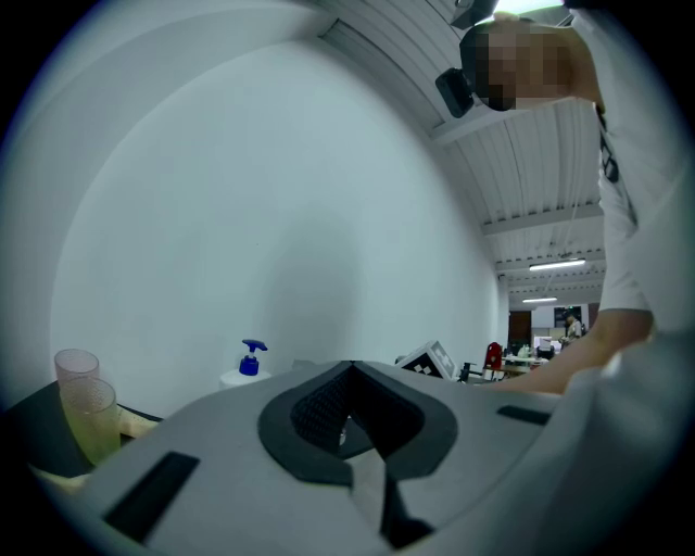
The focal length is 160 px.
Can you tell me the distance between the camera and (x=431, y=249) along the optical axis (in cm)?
76.5

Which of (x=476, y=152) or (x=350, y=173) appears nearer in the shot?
(x=350, y=173)

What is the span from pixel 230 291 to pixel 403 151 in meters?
0.983

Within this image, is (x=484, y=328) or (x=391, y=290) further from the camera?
(x=484, y=328)

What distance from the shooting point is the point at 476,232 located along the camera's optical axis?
1689 mm

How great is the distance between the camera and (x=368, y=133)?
0.555 m

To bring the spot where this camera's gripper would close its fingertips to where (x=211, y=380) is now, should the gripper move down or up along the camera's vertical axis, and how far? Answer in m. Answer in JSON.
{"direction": "down", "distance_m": 0.138}

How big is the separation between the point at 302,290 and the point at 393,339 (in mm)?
359

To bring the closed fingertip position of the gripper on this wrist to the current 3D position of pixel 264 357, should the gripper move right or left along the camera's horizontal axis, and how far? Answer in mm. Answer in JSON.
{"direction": "left", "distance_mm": 180}

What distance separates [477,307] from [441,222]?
3.517 ft

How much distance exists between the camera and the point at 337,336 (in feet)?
1.304

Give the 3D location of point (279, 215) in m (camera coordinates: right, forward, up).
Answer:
(-0.154, 0.331, 0.140)

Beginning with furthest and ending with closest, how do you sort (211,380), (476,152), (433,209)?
(476,152) → (433,209) → (211,380)

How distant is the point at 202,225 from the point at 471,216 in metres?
2.342

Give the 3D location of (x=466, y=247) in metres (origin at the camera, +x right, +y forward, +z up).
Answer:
(1.027, 1.243, 0.280)

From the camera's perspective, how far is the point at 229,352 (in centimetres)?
25.1

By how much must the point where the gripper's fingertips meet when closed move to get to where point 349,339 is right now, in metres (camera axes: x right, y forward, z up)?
(-0.009, 0.309, -0.108)

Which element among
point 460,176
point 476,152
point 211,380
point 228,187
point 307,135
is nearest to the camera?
point 211,380

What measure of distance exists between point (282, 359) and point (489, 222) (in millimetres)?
3102

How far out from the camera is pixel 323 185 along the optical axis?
0.404 metres

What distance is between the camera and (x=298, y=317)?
0.343m

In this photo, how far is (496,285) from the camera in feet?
9.304

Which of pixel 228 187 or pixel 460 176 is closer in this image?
pixel 228 187

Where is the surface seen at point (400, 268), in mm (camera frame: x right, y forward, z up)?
(184, 576, 36)

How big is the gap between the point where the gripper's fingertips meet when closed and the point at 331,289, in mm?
295

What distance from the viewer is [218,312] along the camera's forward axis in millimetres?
248

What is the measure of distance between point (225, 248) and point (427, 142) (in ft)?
5.111
